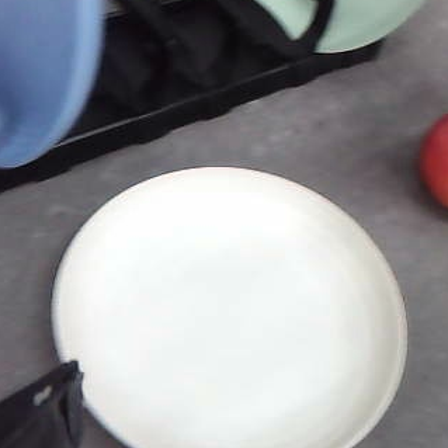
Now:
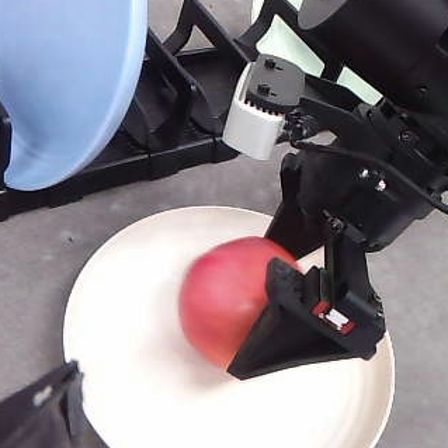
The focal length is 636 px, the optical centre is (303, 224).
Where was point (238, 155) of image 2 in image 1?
[230, 109]
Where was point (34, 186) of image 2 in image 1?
[13, 163]
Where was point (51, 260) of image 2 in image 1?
[41, 237]
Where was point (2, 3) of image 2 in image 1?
out of view
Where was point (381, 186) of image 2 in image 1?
moved
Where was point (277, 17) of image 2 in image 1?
out of view
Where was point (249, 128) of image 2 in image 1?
moved
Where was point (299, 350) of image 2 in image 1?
moved
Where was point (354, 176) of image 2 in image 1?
moved
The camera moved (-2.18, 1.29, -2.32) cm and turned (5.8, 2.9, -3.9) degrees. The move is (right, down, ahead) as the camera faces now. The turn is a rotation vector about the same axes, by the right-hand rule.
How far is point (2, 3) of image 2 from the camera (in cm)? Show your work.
In image 1: out of view, so can't triangulate
Estimated depth ~ 44.0 cm
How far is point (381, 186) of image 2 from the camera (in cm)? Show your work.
In image 1: it moved, so can't triangulate
Estimated depth ~ 30.6 cm
